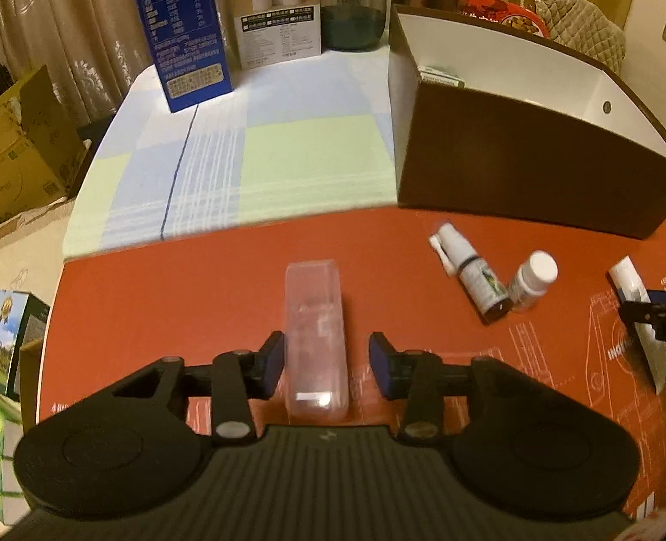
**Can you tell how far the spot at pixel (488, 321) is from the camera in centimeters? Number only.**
21.0

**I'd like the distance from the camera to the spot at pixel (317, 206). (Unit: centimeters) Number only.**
27.1

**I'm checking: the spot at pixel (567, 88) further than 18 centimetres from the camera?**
yes

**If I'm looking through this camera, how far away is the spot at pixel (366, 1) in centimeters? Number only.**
36.5

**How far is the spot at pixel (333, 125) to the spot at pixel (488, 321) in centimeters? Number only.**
25.6

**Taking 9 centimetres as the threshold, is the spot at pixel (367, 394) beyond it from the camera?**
yes

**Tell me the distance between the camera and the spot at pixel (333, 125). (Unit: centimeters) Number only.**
33.0

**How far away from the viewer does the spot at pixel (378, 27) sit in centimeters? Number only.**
41.5

